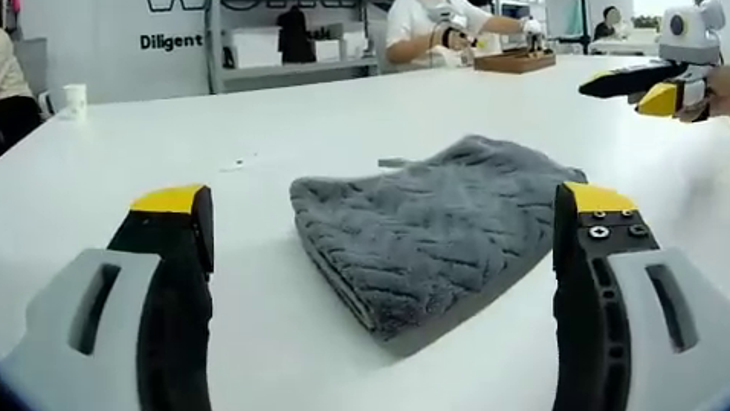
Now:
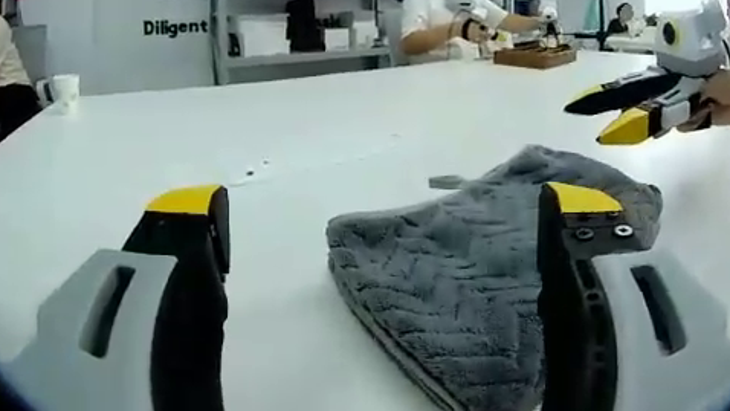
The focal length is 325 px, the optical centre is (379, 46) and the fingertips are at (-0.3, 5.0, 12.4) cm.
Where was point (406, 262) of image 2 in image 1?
[349, 216]
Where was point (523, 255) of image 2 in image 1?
[436, 213]
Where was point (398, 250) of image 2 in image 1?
[343, 206]
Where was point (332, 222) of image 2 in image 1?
[294, 183]
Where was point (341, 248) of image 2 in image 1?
[299, 200]
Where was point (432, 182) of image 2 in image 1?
[381, 162]
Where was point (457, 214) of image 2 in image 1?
[394, 184]
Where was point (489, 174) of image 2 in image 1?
[431, 158]
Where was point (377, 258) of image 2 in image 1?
[326, 211]
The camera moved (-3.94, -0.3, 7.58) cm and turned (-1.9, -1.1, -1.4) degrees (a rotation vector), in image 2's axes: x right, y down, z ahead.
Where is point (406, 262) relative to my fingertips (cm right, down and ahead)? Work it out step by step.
In image 1: (349, 216)
Lens distortion: too large to triangulate
Depth by eye ≈ 15.8 cm
Right of the camera ≈ 1.6 cm
Down from the camera ≈ 12.5 cm
From the fingertips = (right, down, depth) - fingertips = (1.6, 12.5, 15.8) - (-0.3, 5.0, 12.4) = (1.9, 7.5, 3.4) cm
Would closing now pinch that exact spot? no
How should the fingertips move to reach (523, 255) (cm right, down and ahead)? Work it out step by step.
In image 1: (436, 213)
Lens distortion: too large to triangulate
Depth by eye ≈ 15.0 cm
Right of the camera ≈ 8.5 cm
Down from the camera ≈ 12.5 cm
From the fingertips = (right, down, depth) - fingertips = (8.5, 12.5, 15.0) - (-0.3, 5.0, 12.4) = (8.8, 7.5, 2.6) cm
Would closing now pinch that exact spot? no
